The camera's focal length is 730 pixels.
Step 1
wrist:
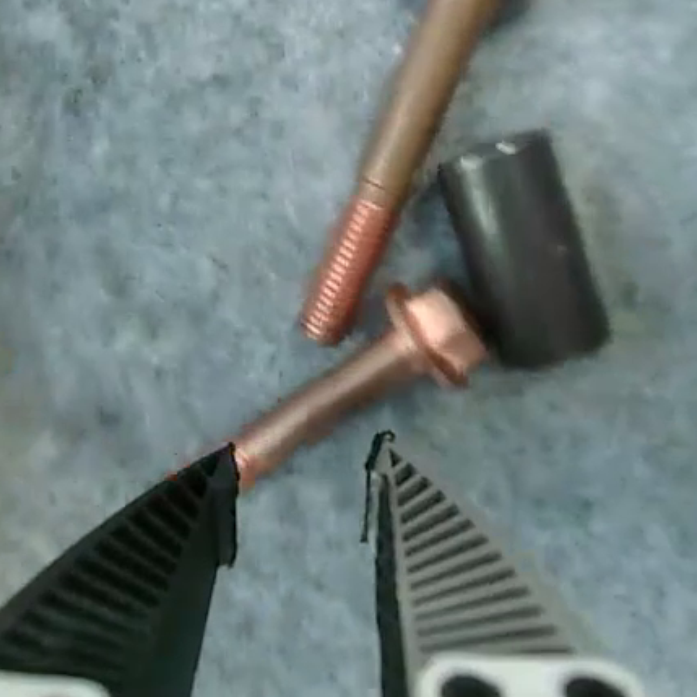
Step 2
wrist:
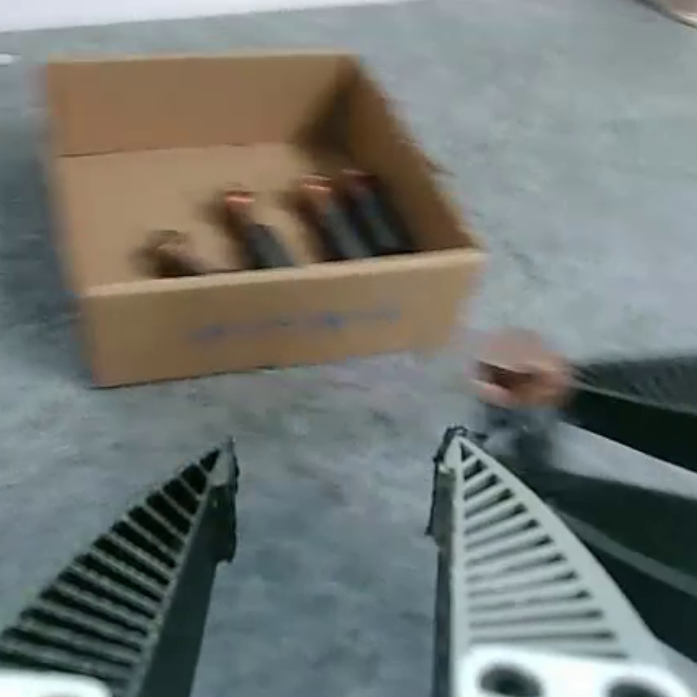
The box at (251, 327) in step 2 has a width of 0.158 metres.
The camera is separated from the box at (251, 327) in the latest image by 0.273 metres.
